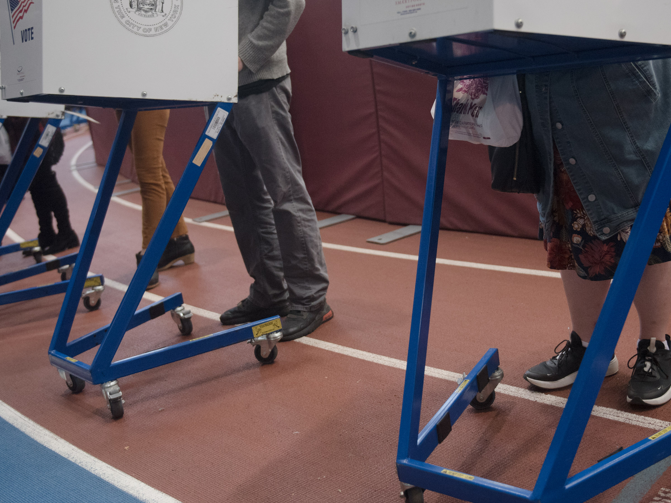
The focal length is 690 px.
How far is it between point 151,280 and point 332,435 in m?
2.32

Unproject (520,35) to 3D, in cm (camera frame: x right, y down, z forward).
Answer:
(33, -39, 122)

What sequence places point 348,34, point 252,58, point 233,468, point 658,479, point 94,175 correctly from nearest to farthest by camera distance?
1. point 348,34
2. point 658,479
3. point 233,468
4. point 252,58
5. point 94,175

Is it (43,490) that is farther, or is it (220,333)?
(220,333)

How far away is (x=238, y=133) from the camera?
304 centimetres

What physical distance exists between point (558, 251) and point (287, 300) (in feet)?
5.33

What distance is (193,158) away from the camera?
8.44 feet

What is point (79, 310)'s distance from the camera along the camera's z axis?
4.03m

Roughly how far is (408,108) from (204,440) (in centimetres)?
308

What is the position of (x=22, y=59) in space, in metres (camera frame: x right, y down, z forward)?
(-1.06, -0.65, 2.34)

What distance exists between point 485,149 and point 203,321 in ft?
6.78

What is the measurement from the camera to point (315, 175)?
19.3 ft

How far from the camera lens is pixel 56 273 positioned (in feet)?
16.6

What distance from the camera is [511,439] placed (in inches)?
81.4

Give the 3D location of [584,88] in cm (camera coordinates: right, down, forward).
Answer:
(63, -42, 173)

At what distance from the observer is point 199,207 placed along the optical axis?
23.3 ft

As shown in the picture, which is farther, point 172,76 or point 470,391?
point 172,76

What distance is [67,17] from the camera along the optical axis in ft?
7.37

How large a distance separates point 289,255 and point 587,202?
1621mm

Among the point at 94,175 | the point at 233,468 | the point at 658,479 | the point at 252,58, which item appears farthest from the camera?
the point at 94,175

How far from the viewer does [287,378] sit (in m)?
2.77

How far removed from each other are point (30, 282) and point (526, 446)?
3.99m

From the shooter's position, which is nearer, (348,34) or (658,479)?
(348,34)
